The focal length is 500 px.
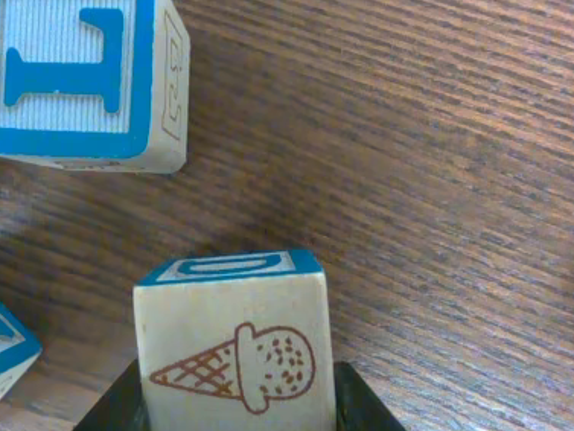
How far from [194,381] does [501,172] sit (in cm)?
7.6

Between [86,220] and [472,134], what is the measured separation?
0.283 ft

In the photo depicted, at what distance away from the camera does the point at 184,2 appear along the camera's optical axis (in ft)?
0.352

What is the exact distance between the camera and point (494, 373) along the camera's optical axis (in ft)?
0.359

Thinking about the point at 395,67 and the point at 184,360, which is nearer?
the point at 184,360

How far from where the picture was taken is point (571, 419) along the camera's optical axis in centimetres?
11.0

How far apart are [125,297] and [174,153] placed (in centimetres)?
3.6

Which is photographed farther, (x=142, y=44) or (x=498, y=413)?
(x=498, y=413)

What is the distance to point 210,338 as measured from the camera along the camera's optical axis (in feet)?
0.253

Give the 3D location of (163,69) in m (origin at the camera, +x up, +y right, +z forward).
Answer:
(0.025, -0.021, 0.083)

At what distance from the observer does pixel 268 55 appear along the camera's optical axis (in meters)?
0.107

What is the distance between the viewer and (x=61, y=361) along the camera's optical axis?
107 mm

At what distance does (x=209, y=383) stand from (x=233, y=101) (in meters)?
0.060

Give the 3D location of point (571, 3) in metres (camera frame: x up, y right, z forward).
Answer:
(0.045, 0.060, 0.109)

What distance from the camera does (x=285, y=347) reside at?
0.255 ft

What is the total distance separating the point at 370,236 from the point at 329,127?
25 millimetres

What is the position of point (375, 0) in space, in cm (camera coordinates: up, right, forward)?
(4.6, 1.9, 10.8)

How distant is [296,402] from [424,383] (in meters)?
0.042

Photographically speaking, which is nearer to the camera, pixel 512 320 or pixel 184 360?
pixel 184 360

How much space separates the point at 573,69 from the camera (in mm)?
109

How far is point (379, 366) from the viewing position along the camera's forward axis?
0.108 m
